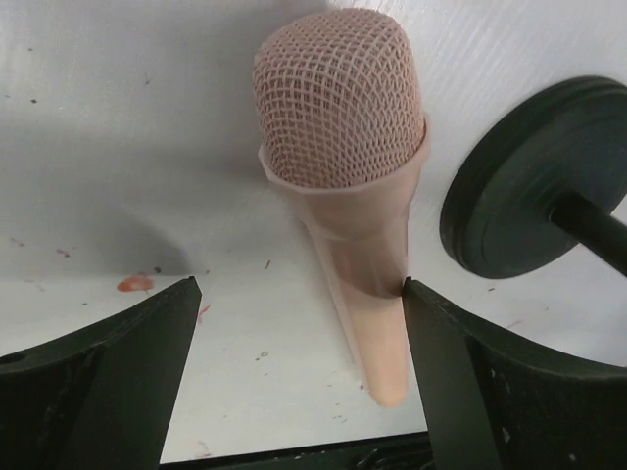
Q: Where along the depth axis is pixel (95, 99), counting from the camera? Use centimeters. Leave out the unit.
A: 10.6
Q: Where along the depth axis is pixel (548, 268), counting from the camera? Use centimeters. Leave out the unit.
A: 26.0
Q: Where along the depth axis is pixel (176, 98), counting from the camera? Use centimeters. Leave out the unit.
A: 11.4
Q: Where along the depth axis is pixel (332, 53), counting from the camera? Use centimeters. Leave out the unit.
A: 8.4
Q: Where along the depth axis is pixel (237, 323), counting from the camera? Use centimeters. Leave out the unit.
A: 18.7
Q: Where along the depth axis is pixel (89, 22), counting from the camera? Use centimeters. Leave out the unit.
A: 9.5
